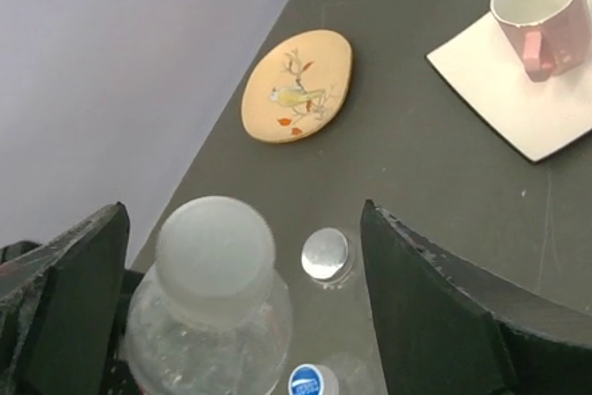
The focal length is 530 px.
Please say if the blue cap near 308,386 is on the left or right of the tool. Reply in plain English. Horizontally, the blue cap near 308,386 is offset from the gripper to the right.
If I wanted my jaws lined up with the greyish cap near 325,254, how far would I slide sideways? A rough figure will do. Reply in plain English. Compared with the fingertips, the greyish cap near 325,254 sits off to the side by 7 cm right.
How far off is the greyish cap near 325,254 from whoever took this picture? A rough figure will do. Reply in plain English. Along the camera's viewing axis, the greyish cap near 325,254 is 51 cm out.
